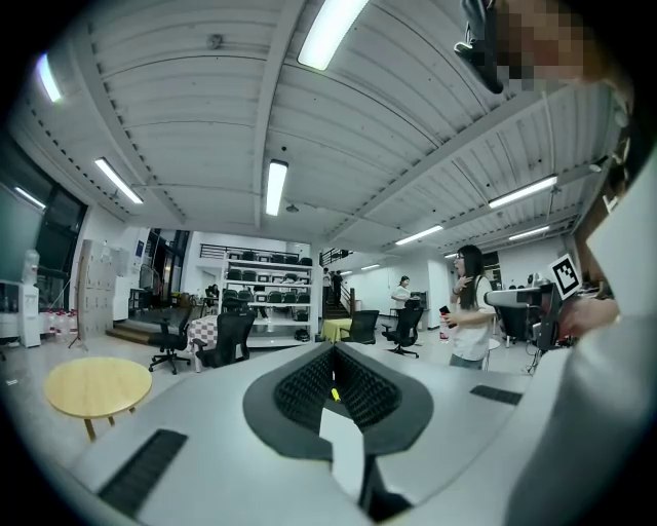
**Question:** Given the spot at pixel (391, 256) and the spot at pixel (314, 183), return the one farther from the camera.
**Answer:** the spot at pixel (391, 256)

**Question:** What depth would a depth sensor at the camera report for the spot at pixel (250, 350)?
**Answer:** approximately 281 cm

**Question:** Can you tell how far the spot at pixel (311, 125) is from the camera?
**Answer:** approximately 132 cm

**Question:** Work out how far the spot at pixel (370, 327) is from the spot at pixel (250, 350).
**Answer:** approximately 248 cm

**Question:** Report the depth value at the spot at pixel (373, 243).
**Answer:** approximately 502 cm

